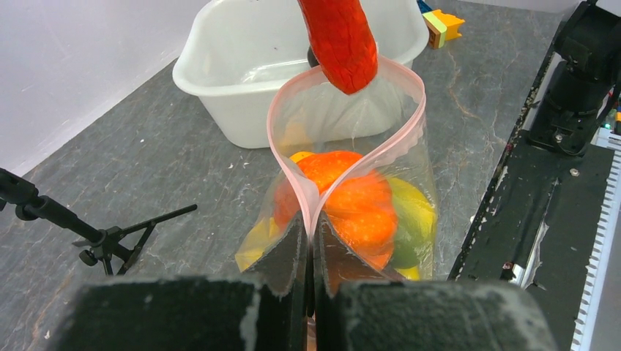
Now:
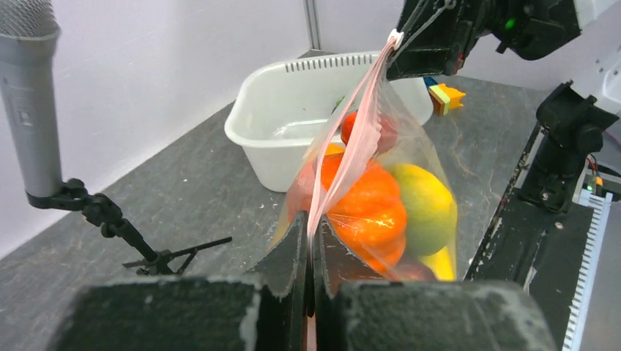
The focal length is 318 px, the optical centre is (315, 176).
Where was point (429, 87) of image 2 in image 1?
[423, 14]
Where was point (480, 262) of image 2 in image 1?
[483, 220]
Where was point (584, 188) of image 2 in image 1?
[602, 126]
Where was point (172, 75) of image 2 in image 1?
[112, 13]
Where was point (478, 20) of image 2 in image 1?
out of view
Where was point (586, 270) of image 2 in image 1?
[605, 222]
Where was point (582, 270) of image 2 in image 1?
[601, 224]
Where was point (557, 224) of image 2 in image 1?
[572, 170]
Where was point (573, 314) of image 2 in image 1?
[590, 274]
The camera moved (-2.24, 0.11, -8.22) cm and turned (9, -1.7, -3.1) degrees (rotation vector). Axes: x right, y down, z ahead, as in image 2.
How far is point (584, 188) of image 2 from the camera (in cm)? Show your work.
Match in image 1: (602, 126)
Lens distortion: small
With the camera's turn undone = (602, 126) rotated by (-9, 1.7, 3.1) degrees = (618, 192)
Shift in x = 618 − 584 = 34 px
Pixels from centre = 618 − 315 = 303 px
Depth = (focal length × move right − pixels from centre × move ahead) / shift = (318 × (-2.24) − 303 × (-8.22)) / 34 = (-712.32 − (-2490.66)) / 34 = 1778.34 / 34 = 52.3 cm
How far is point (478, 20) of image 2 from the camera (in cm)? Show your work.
Match in image 1: out of view, so can't triangulate
Estimated depth ≈ 28.9 cm
